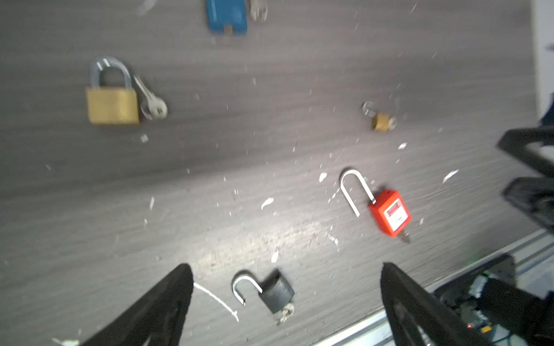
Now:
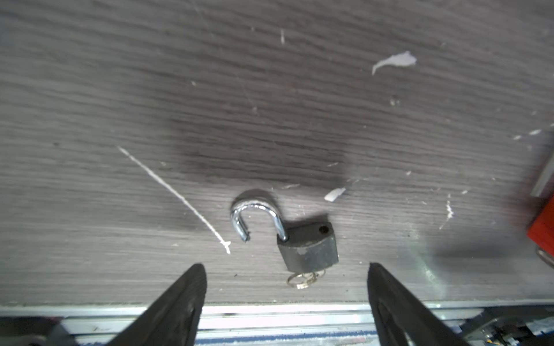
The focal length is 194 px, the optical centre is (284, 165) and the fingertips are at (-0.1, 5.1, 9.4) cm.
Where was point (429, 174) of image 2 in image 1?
[309, 228]
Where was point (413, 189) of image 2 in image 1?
[307, 238]
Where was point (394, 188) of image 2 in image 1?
[299, 241]
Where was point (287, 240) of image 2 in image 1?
[262, 292]
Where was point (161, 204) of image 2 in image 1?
[198, 300]
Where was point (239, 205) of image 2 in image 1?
[234, 283]
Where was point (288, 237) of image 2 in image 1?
[263, 290]
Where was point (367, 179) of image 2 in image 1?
[284, 243]
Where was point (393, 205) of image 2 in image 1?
[304, 250]
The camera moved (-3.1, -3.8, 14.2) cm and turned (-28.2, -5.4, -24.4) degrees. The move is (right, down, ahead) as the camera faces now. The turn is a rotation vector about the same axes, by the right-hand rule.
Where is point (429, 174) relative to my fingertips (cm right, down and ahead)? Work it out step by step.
Same point in image 1: (309, 228)
Lens distortion: small
Corrected for the turn = (309, 228) rotated by (28.2, 5.4, 24.4) degrees = (319, 141)
Disparity in x = 319 - 429 = -110 px
Pixels from centre = 319 - 284 = 35 px
Depth = (focal length · move right - pixels from centre · move ahead) / disparity = (194 · (-3.1) - 35 · 14.2) / (-110) = (-601.4 - 497) / (-110) = -1098.4 / (-110) = 10.0 cm
Right of the camera = (x - centre x) · depth / focal length = (429 - 284) · 10.0 / 194 = 7.5 cm
Down from the camera = (y - centre y) · depth / focal length = (174 - 165) · 10.0 / 194 = 0.5 cm
From the fingertips = (right, down, depth) - fingertips = (7.5, 0.5, 10.0) - (-0.1, 5.1, 9.4) = (7.6, -4.6, 0.6) cm
Would the fingertips close on that exact spot? no
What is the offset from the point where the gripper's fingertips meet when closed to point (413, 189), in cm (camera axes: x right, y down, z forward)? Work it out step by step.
Same point in image 1: (307, 238)
Lens distortion: small
Corrected for the turn = (307, 238) rotated by (28.2, 5.4, 24.4) degrees = (313, 149)
Disparity in x = 313 - 413 = -100 px
Pixels from centre = 313 - 284 = 29 px
Depth = (focal length · move right - pixels from centre · move ahead) / disparity = (194 · (-3.1) - 29 · 14.2) / (-100) = (-601.4 - 411.8) / (-100) = -1013.2 / (-100) = 10.1 cm
Right of the camera = (x - centre x) · depth / focal length = (413 - 284) · 10.1 / 194 = 6.7 cm
Down from the camera = (y - centre y) · depth / focal length = (189 - 165) · 10.1 / 194 = 1.2 cm
From the fingertips = (right, down, depth) - fingertips = (6.7, 1.2, 10.1) - (-0.1, 5.1, 9.4) = (6.8, -3.9, 0.7) cm
Would the fingertips close on that exact spot? no
